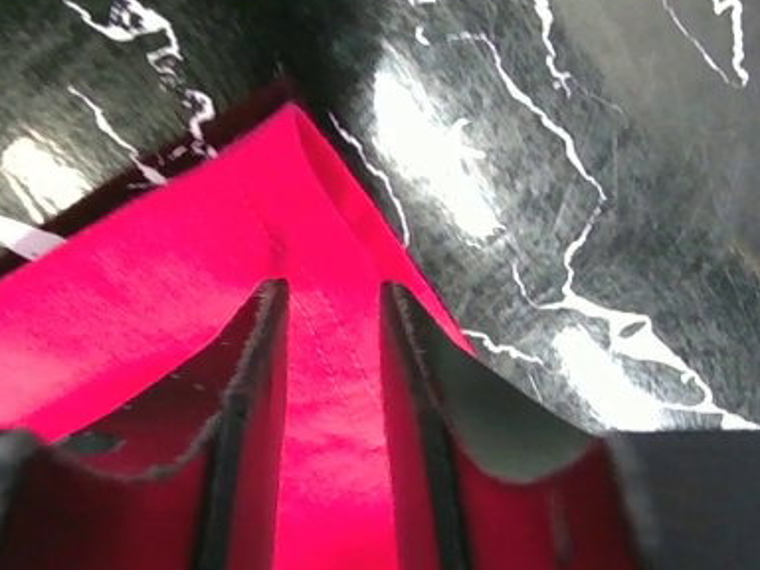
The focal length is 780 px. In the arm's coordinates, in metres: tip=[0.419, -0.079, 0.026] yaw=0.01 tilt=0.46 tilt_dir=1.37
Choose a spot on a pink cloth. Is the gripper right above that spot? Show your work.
Pink cloth: pixel (92, 321)
Going straight down, the gripper lands at: (324, 261)
Gap right in the picture ~ -0.049 m
Gap up in the picture ~ -0.011 m
Picture right, in the arm's axes = (cos(yaw), sin(yaw)) = (cos(0.01), sin(0.01)) = (1.000, 0.010)
Picture up, in the arm's axes = (-sin(yaw), cos(yaw)) = (-0.010, 1.000)
Move = gap right * picture right + gap up * picture up = -0.049 * (1.000, 0.010) + (-0.011) * (-0.010, 1.000) = (-0.049, -0.011) m
Target = tip + move = (0.419, -0.079) + (-0.049, -0.011) = (0.370, -0.090) m
Length of the move = sqrt((-0.049)**2 + (-0.011)**2) = 0.050 m
Lined up (within 0.02 m)? 0.050 >= 0.02, so no
